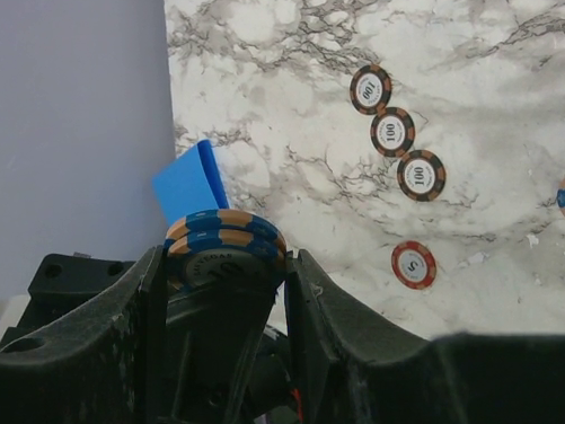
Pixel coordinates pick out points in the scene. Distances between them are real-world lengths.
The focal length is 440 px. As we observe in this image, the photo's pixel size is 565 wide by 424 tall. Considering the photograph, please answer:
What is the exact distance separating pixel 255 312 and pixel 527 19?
0.819ft

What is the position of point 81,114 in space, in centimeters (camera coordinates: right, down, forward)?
(-27.9, -13.6, 59.4)

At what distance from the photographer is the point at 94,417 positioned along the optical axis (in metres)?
0.062

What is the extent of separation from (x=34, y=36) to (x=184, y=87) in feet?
0.653

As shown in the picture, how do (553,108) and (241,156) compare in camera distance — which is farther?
(241,156)

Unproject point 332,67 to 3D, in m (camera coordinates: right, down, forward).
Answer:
(0.043, -0.128, 0.391)

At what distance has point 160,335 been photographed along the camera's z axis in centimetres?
10.2

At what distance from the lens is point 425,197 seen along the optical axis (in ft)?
1.131

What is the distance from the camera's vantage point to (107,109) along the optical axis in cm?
61.5

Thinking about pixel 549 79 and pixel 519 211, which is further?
pixel 519 211

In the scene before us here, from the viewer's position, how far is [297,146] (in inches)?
17.53

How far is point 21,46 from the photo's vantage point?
531mm

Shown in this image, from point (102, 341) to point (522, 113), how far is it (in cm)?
28.9

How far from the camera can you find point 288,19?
1.375 ft

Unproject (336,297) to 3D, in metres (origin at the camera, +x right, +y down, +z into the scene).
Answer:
(0.012, 0.019, 0.101)

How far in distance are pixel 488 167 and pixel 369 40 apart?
0.138m

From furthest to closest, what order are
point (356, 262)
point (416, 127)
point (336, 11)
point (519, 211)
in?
point (356, 262), point (336, 11), point (416, 127), point (519, 211)

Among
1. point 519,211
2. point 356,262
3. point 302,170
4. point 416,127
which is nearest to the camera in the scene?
point 519,211

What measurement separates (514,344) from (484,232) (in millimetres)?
309

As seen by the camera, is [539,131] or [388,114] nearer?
[539,131]

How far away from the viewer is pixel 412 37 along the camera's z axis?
0.328 meters

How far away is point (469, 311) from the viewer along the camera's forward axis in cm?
33.8

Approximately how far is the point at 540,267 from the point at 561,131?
0.087m
